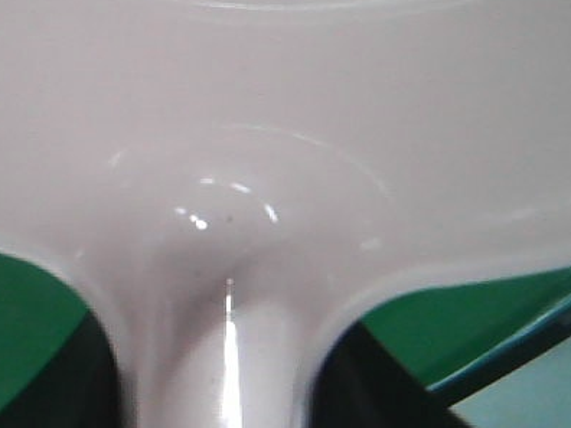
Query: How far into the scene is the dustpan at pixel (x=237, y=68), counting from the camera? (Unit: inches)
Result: Roughly 4.7 in.
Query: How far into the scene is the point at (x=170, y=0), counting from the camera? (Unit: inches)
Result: Roughly 4.8 in.
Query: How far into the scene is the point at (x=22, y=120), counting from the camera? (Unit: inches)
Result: Roughly 4.4 in.
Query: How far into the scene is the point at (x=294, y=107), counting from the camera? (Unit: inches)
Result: Roughly 4.6 in.
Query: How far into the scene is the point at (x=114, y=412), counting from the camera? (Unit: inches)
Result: Roughly 4.1 in.
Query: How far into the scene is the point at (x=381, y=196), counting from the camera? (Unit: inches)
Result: Roughly 4.4 in.
